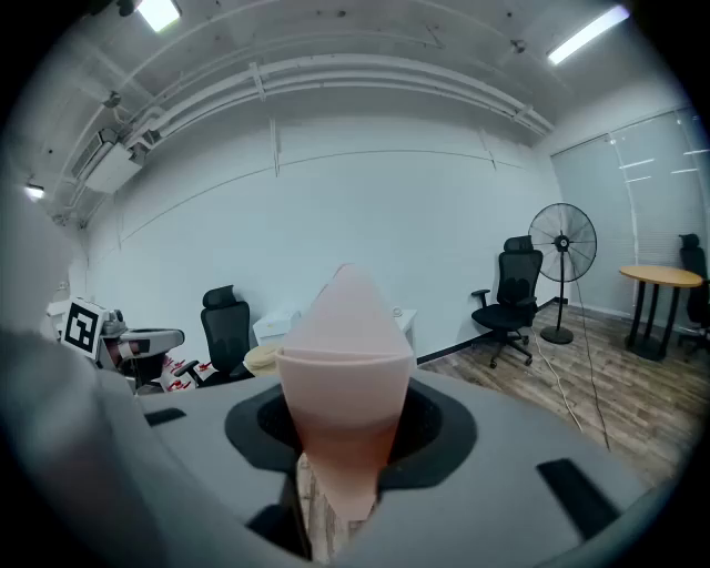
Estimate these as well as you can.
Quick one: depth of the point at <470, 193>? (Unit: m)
1.548 m or so.

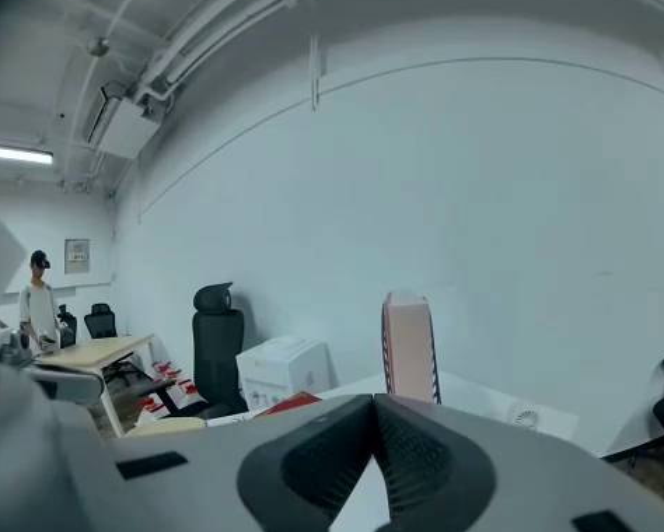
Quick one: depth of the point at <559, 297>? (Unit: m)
0.534 m or so.

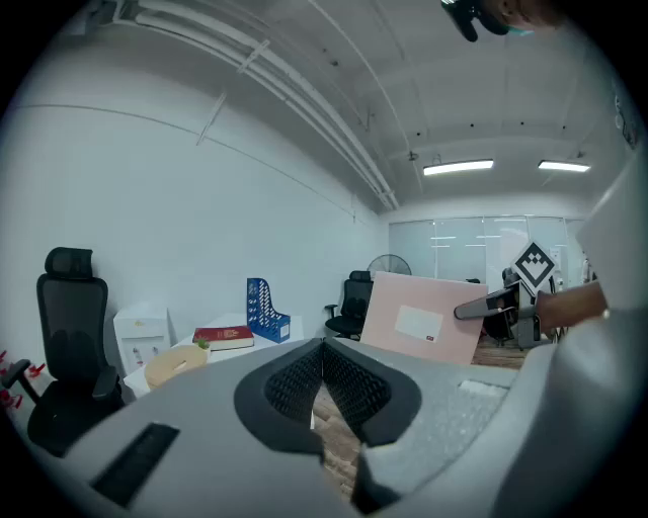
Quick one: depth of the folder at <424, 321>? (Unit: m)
0.280 m or so.

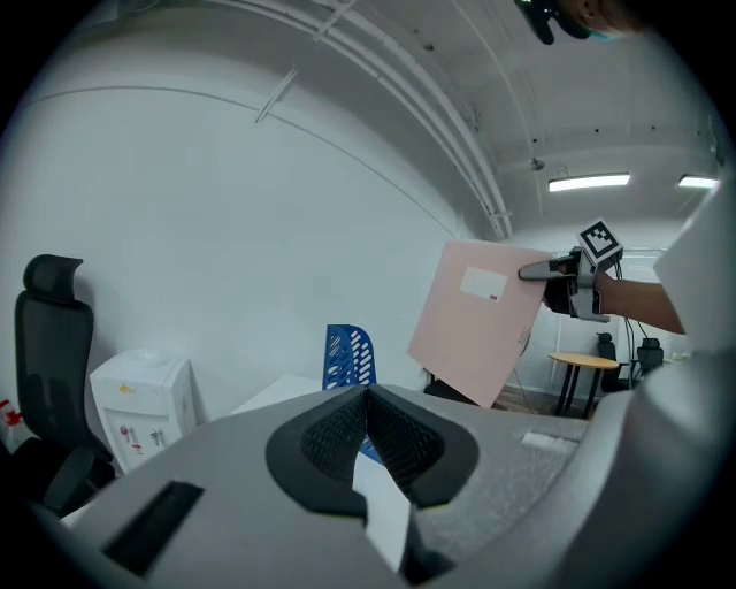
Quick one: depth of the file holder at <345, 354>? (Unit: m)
0.446 m or so.

